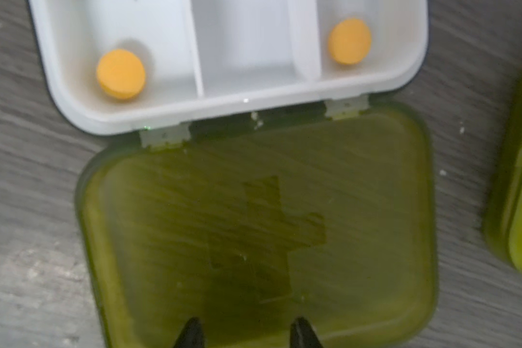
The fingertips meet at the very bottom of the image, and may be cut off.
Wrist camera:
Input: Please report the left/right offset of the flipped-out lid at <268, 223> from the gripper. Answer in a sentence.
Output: Lining my fingers up with the flipped-out lid at <268, 223> takes a sideways move of 3mm right.
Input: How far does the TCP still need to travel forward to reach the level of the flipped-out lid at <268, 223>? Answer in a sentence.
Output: Only counting the approach direction, the flipped-out lid at <268, 223> is forward of the fingertip plane by 16mm.
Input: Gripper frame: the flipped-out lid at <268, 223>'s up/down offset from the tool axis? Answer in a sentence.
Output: To bring the jaws onto the flipped-out lid at <268, 223> vertically in the wrist view, the gripper should travel 24mm up.
